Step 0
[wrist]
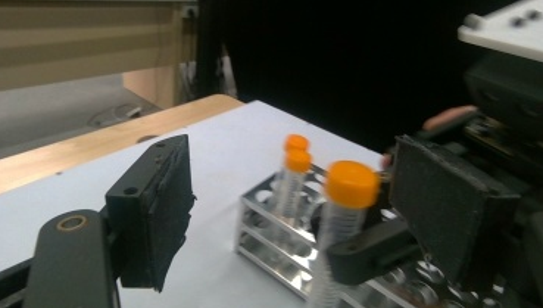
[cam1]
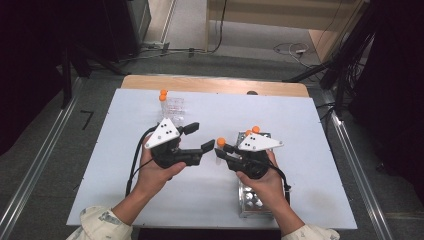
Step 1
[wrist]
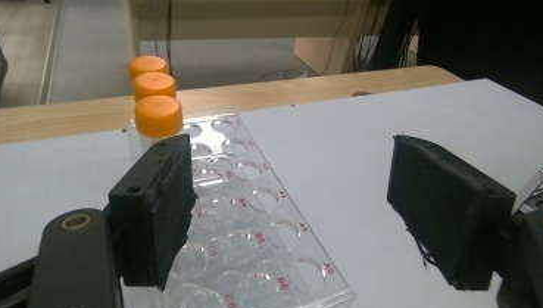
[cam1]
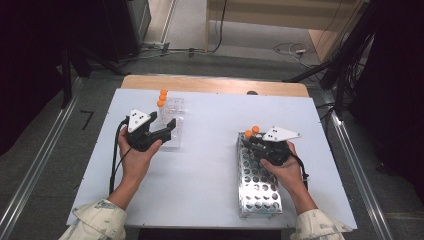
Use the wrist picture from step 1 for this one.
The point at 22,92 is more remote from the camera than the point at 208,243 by 138.0 cm.
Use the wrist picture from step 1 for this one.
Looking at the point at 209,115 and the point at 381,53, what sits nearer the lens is the point at 209,115.
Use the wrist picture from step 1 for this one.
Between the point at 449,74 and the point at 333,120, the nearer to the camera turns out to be the point at 333,120.
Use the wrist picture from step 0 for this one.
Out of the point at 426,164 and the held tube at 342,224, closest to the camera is the point at 426,164.
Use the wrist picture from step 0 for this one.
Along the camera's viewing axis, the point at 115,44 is 149.8 cm out.
